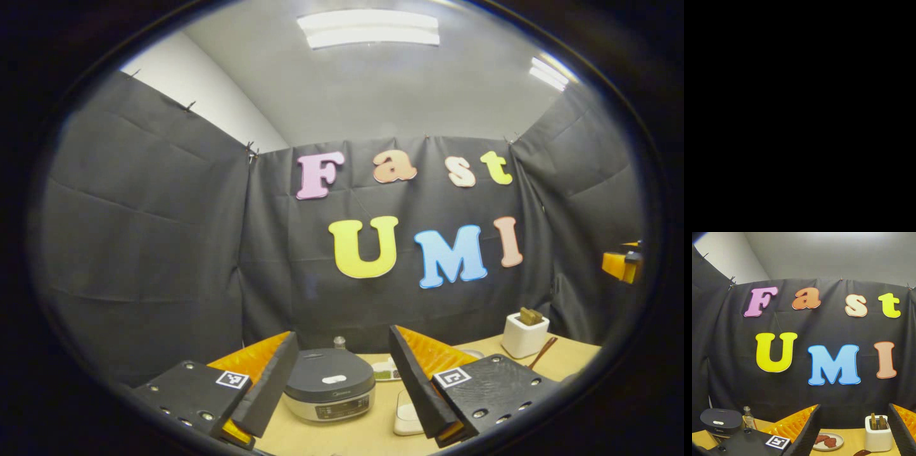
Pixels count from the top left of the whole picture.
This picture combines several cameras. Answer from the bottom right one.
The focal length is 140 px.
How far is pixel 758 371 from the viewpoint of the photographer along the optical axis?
101.9 centimetres

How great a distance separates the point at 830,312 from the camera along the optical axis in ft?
3.552

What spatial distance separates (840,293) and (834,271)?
1960mm

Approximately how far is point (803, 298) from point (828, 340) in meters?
0.478

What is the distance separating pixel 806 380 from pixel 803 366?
4.46 inches

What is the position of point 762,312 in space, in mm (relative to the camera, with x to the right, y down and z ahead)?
(-384, -302, 1175)

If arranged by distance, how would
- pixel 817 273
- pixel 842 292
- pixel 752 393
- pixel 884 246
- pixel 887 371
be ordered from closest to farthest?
pixel 887 371
pixel 752 393
pixel 842 292
pixel 884 246
pixel 817 273

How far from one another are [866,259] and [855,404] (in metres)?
2.691

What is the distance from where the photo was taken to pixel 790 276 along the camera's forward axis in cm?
309.3

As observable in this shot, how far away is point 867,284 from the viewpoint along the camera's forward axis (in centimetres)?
114.9

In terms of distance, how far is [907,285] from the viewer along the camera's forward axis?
1.113 m

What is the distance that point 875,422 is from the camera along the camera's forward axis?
1.405 feet

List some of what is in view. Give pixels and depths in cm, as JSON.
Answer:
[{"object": "plate", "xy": [824, 448], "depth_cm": 50.4}, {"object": "chopstick holder", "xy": [879, 439], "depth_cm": 37.9}]

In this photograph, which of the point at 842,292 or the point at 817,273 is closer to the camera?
the point at 842,292

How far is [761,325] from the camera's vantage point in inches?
44.69

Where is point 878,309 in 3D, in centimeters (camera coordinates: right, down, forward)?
(61.1, -35.2, 103.9)

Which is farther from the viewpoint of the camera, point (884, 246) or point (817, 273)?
point (817, 273)

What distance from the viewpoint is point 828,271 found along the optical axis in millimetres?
2653
